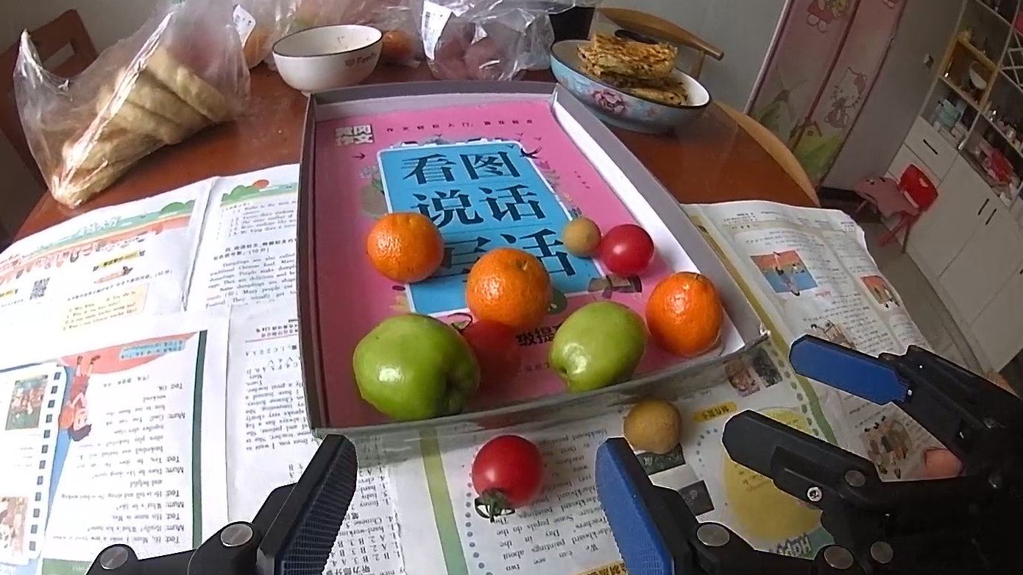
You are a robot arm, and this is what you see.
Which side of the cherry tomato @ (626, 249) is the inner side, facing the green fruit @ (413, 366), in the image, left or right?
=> left
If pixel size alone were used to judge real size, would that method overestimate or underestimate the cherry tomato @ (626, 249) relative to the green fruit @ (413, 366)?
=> underestimate
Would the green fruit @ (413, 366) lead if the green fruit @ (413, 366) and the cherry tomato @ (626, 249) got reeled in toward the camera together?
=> yes
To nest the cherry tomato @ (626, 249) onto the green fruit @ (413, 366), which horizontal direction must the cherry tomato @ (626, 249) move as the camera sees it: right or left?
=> left
